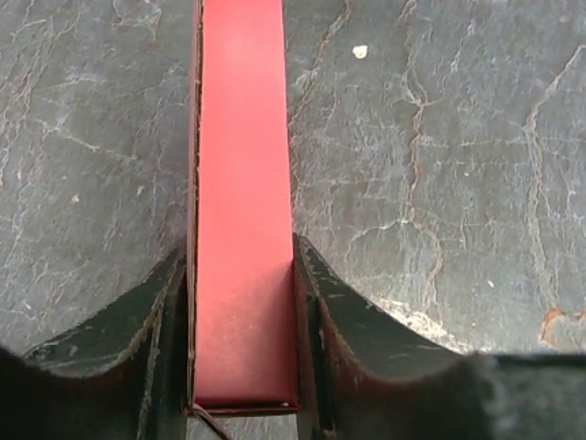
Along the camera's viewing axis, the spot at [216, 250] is 11.9 centimetres out.
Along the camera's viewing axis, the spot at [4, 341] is 19.0 centimetres out.
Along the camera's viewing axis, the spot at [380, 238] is 20.7 centimetres out.
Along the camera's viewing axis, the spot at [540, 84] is 23.0 centimetres out.
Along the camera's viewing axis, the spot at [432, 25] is 23.8 centimetres out.
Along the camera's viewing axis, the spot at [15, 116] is 21.8 centimetres out.
